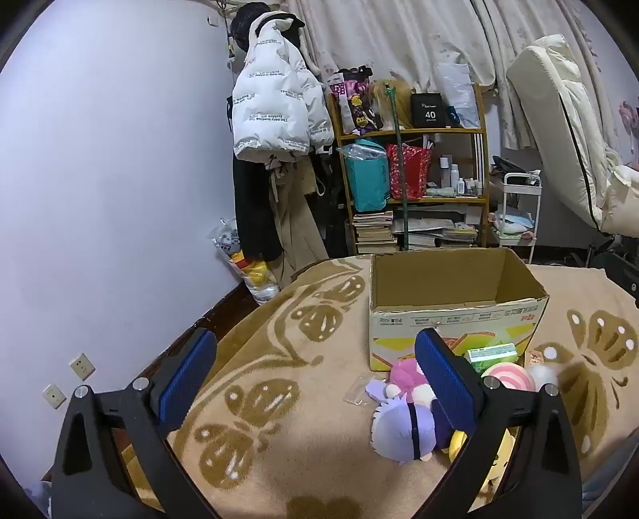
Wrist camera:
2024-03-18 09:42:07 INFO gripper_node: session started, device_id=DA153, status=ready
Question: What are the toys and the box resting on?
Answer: They are on a tan cloth decorated with brown butterfly shapes.

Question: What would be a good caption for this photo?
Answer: A robot-style gripper hovers over soft toys next to an empty-looking carton.

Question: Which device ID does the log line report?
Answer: The log line reports device ID DA153.

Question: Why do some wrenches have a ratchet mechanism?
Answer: A ratchet lets you keep turning a fastener in one direction without lifting the wrench off and repositioning it each time.

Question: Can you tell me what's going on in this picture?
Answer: A black gripper with blue pads reaches toward a pile of colorful plush toys and small items beside an open cardboard box, in a room with hanging coats and full shelves.

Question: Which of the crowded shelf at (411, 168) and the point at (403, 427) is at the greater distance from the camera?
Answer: The crowded shelf

